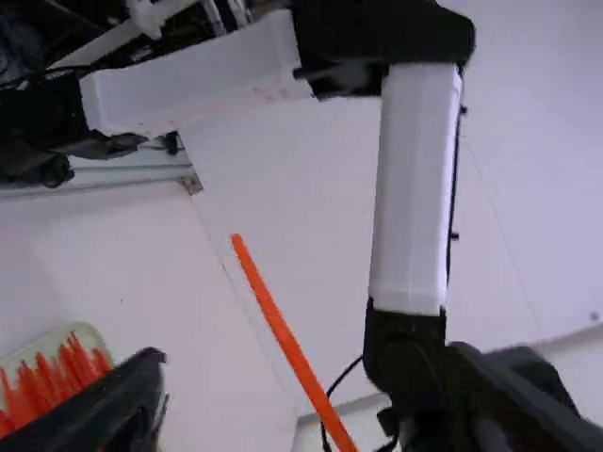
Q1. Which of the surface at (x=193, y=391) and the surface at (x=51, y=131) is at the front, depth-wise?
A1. surface at (x=51, y=131)

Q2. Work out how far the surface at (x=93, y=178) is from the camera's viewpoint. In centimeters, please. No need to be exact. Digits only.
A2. 52

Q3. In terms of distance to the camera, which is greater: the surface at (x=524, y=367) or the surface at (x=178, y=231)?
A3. surface at (x=178, y=231)

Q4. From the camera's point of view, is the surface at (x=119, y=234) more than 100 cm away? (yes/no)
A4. no

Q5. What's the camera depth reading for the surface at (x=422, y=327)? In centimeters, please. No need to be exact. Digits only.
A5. 26

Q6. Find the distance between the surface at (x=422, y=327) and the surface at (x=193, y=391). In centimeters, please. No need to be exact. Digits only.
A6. 47

